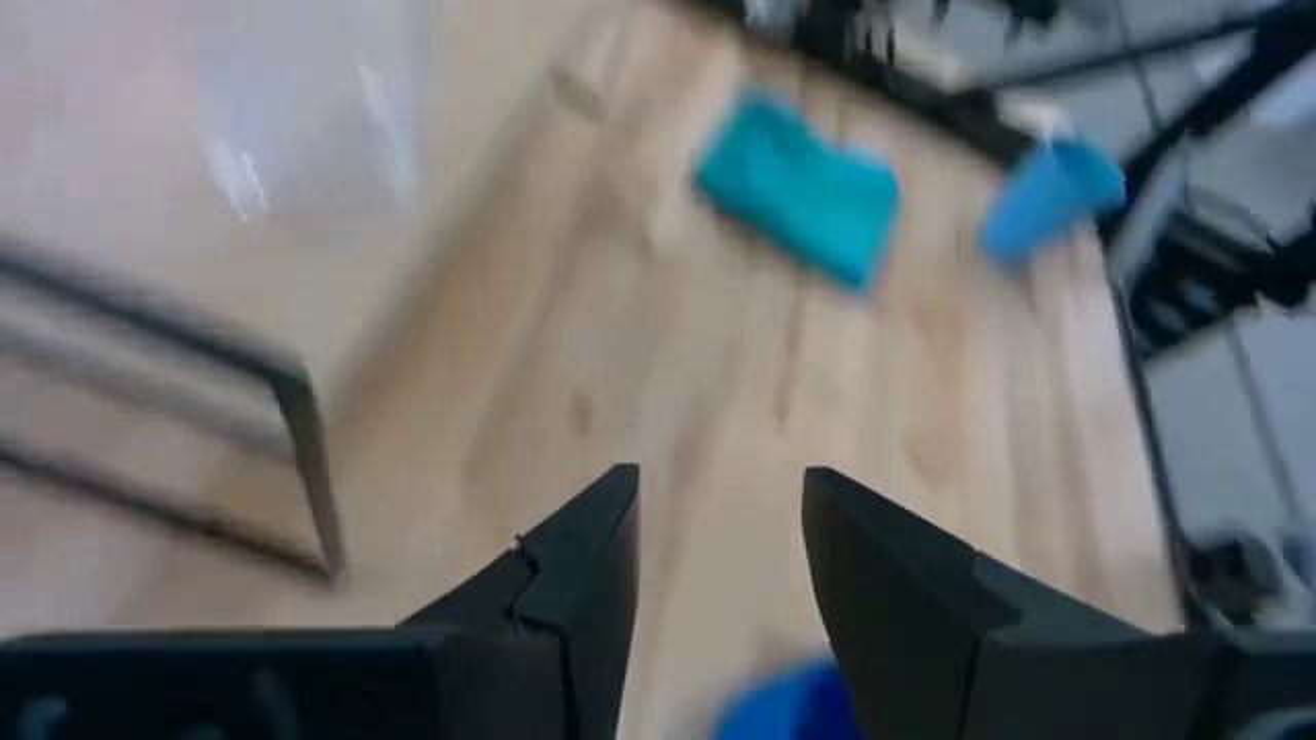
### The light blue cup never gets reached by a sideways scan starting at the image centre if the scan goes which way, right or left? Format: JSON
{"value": "left"}

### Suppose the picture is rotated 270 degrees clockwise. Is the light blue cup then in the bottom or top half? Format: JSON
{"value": "top"}

